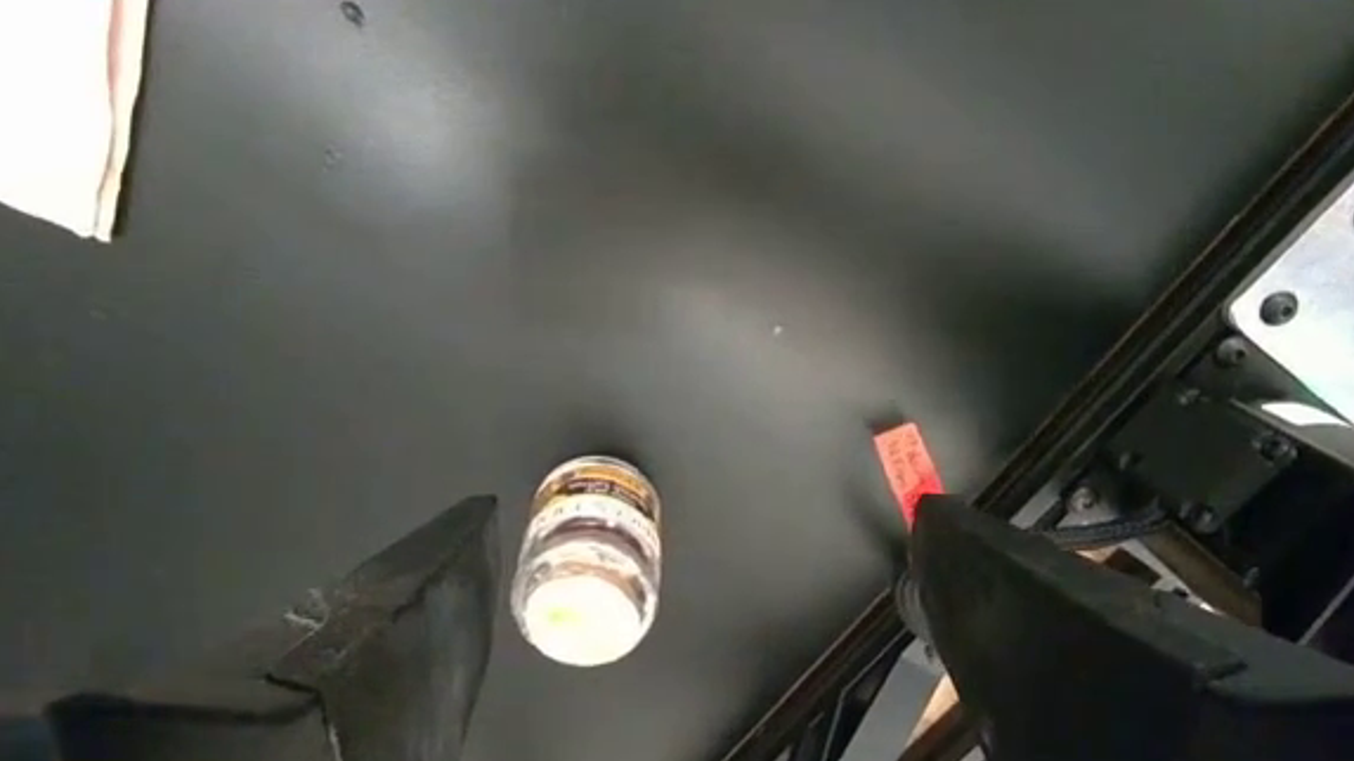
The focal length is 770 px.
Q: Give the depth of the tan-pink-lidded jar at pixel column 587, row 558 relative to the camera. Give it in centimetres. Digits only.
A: 19.8
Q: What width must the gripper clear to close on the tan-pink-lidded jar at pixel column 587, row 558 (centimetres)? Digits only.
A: 3.8
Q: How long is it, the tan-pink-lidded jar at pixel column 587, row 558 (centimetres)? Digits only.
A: 6.3
